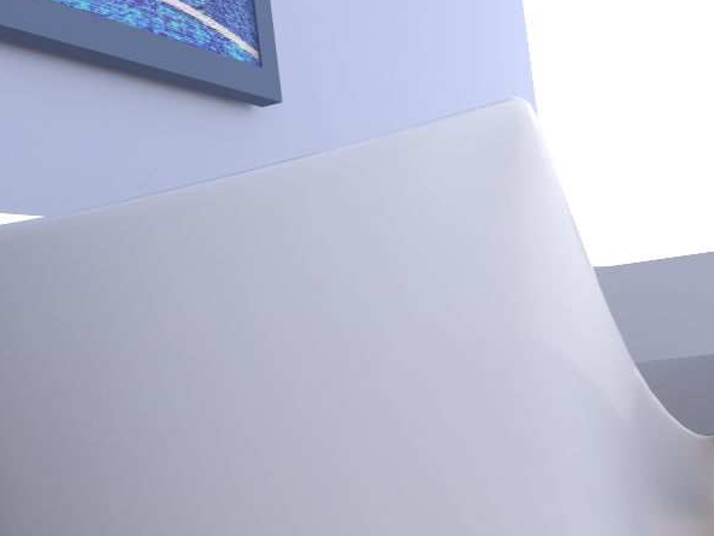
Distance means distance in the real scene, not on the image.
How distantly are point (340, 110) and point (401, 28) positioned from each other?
507mm

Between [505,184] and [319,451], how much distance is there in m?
0.16

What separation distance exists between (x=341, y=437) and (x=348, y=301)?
2.6 inches

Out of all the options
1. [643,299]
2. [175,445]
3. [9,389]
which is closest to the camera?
[175,445]

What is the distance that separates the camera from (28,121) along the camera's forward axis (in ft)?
5.44

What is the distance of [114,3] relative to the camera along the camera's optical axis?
5.80 ft

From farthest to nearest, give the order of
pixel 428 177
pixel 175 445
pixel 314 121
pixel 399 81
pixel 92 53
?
1. pixel 399 81
2. pixel 314 121
3. pixel 92 53
4. pixel 175 445
5. pixel 428 177

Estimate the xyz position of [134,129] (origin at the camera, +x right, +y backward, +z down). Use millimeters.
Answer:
(-382, -1875, -238)

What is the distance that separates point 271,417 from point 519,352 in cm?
12

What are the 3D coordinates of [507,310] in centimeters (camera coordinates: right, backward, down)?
(7, -50, 2)

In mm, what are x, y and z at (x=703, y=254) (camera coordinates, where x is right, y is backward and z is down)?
(227, -687, -9)

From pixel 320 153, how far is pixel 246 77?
5.31 feet

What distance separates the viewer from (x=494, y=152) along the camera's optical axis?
1.62 feet

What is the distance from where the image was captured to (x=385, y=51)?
2831 millimetres

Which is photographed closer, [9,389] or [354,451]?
[354,451]

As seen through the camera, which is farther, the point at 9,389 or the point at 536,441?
the point at 9,389

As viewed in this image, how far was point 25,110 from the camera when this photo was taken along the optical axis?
5.44ft

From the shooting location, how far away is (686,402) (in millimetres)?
1883

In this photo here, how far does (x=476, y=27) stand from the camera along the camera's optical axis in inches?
137

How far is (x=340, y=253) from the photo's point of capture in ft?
1.65

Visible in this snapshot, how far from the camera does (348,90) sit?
261cm

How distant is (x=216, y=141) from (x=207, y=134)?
0.03 metres

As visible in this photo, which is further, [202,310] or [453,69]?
[453,69]
